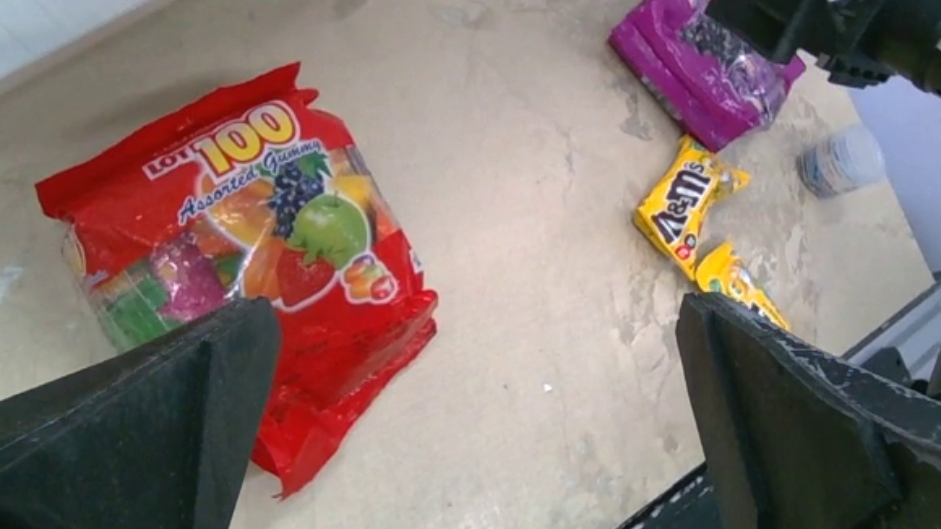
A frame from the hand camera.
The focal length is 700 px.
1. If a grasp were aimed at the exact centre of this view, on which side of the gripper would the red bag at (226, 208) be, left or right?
left
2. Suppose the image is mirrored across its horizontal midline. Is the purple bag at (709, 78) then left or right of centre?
right
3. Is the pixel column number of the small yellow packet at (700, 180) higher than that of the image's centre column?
yes
